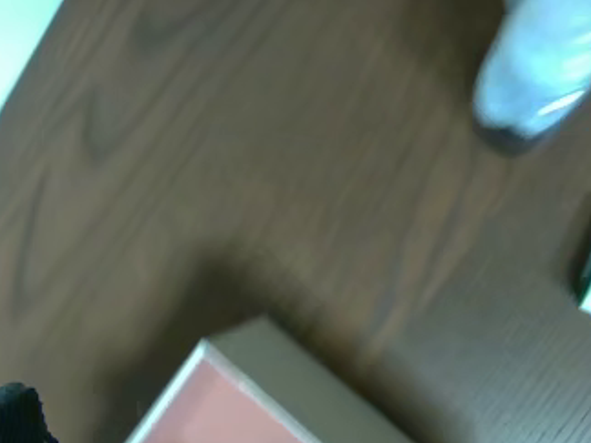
Check whether the distance from the camera to the container near [345, 429] is below 0.6 m.
yes

Depth of the surface at [356, 143] from the viewer? Use m.
0.38 m

What is the distance between the surface at [137, 267] and the container near [345, 429], measured point to point? Use m.
0.19 m

Please verify whether the lens is less than 0.3 m from the surface at [314, 321].
no

Between the surface at [137, 267] and the surface at [548, 376], what's closest to the camera?
the surface at [548, 376]

Would you say the surface at [216, 152] sits under 0.3 m away from the camera?
no

